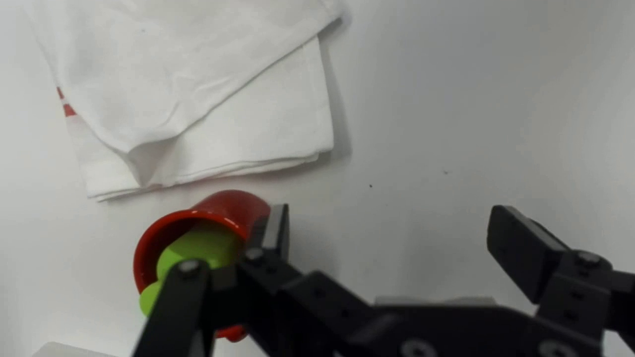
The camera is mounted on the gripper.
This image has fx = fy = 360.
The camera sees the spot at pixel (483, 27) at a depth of 26.4cm.
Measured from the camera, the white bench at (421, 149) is 28.5cm away.
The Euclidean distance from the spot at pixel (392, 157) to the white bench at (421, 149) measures 2.3cm.
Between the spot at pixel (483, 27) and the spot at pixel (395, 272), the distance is 20.2cm.
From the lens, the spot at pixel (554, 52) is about 26.2cm away.
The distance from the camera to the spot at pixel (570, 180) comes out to 27.7cm.
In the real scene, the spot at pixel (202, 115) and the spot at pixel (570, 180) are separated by 28.9cm, point to point.
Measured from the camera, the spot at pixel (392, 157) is 28.8cm away.
